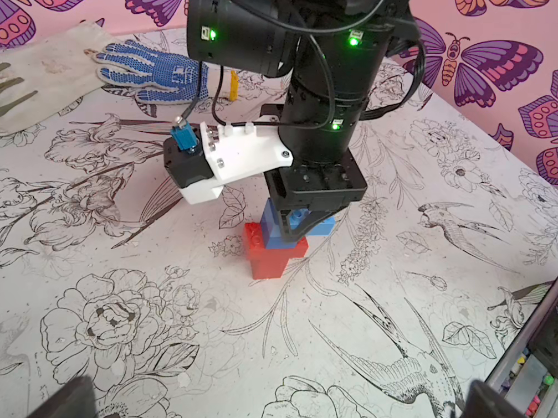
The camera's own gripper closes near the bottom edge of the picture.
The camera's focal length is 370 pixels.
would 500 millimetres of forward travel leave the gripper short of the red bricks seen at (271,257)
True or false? false
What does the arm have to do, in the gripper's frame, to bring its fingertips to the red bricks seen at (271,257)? 1.0 centimetres to the left; 14.7 centimetres down; 25.3 centimetres forward
